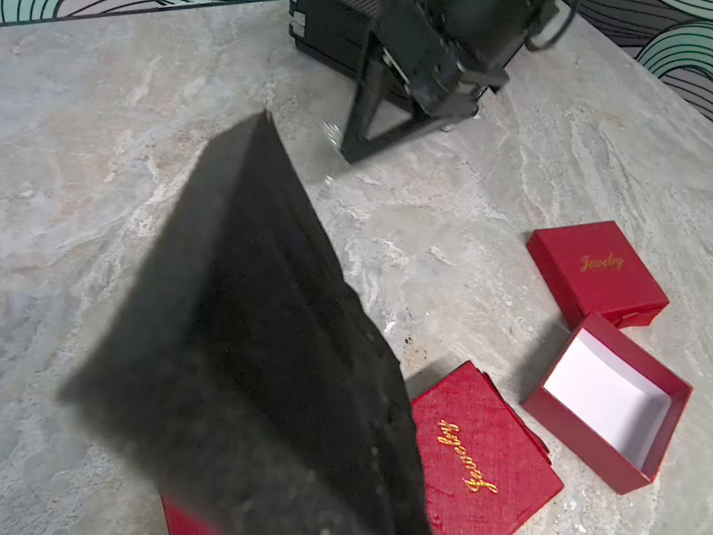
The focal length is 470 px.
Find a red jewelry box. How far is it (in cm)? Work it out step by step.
Position in the image: (594, 273)
Edge pixels: (570, 226), (626, 325)
Size in pixels = sqrt((626 - 570)^2 + (325 - 226)^2) = 114 px
Actual size ≈ 9.1 cm
Distance from the camera = focal length * actual size / size in pixels = 470 * 9.1 / 114 = 37.5 cm
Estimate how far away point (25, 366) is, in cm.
27.5
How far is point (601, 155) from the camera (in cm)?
51.7
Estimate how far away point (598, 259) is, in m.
0.393
